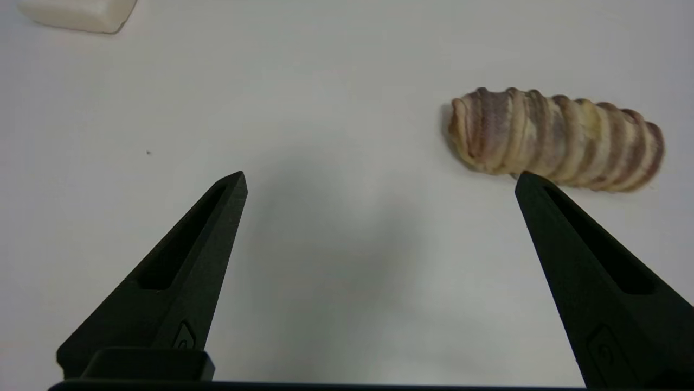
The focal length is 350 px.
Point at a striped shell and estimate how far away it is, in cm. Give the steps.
Position in the image: (586, 144)
Edges: (450, 122), (664, 155)
Apparent size = sqrt((664 - 450)**2 + (155 - 122)**2) = 217 px
Real size ~ 14.7 cm
Depth = focal length * real size / apparent size = 350 * 14.7 / 217 = 23.7 cm
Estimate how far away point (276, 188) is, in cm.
26.9
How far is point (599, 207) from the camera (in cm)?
26.8
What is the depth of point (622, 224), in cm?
26.4
